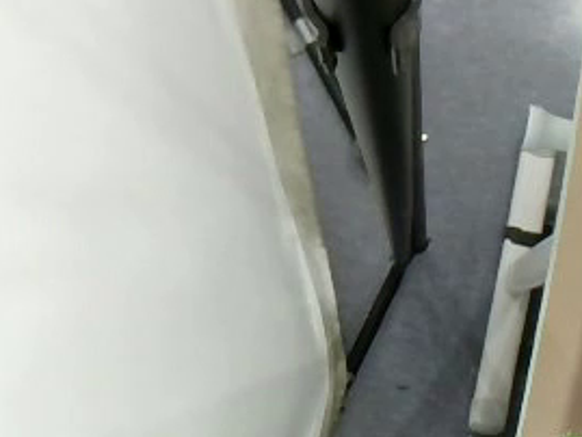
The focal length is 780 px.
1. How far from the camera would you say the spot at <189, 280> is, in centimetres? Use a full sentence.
The camera is separated from the spot at <189, 280> by 71 centimetres.
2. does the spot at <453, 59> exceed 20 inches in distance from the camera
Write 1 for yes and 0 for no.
1
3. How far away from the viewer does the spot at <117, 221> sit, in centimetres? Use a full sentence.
The distance from the camera to the spot at <117, 221> is 59 centimetres.
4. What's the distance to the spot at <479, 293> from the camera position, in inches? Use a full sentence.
From the viewpoint of this photo, the spot at <479, 293> is 50 inches away.
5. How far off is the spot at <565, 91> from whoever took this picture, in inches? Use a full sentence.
The camera is separated from the spot at <565, 91> by 51 inches.
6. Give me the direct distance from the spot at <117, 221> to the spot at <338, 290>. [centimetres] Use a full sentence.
The actual distance between the spot at <117, 221> and the spot at <338, 290> is close to 75 centimetres.
